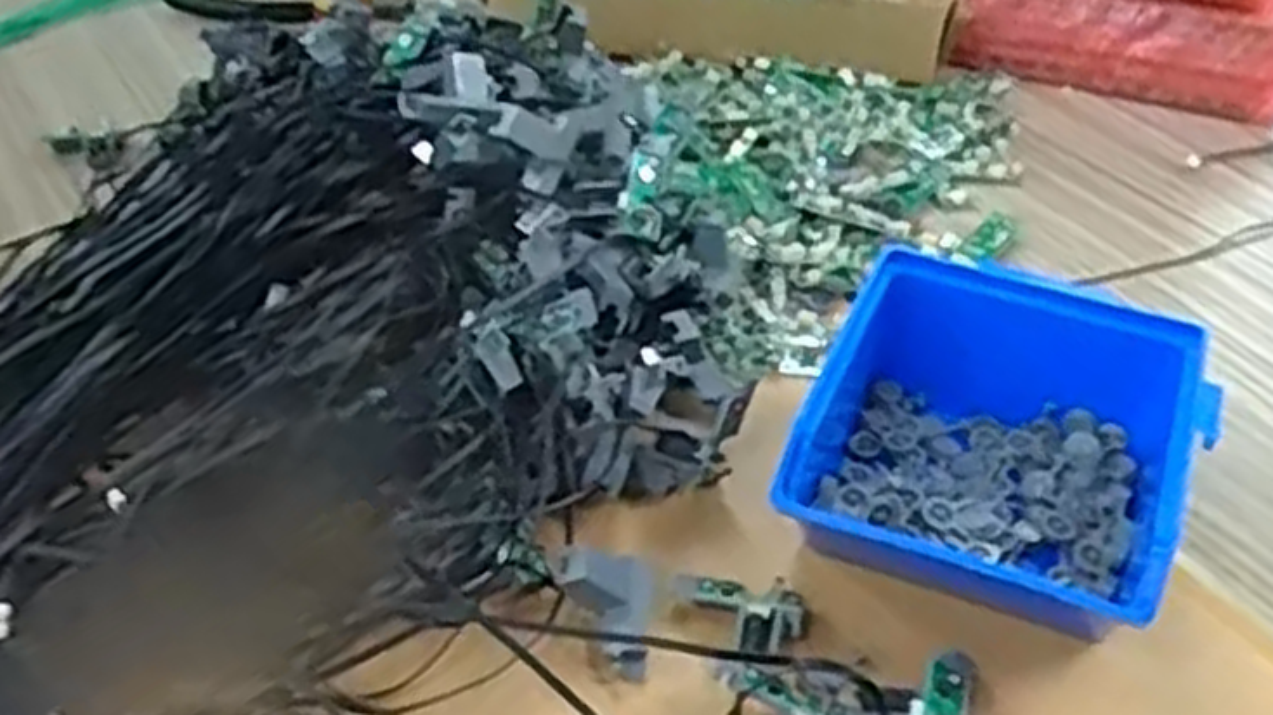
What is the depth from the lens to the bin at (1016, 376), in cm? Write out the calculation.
Edges: (800, 404), (1185, 529)
Real size across the line of sight ≈ 13.5 cm
Size in the image = √((1185 − 800)² + (529 − 404)²) = 405 px
Focal length ≈ 1320 px
Distance = focal length × real size / size in the image = 1320 × 13.5 / 405 = 44.0 cm
